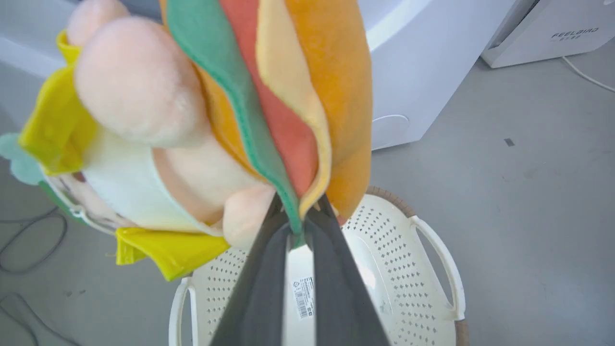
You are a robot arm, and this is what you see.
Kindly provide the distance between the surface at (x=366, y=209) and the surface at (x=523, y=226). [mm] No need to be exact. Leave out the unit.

341

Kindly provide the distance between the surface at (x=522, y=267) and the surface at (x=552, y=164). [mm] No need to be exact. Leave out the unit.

261

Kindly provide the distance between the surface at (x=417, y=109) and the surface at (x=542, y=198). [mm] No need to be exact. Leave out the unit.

347

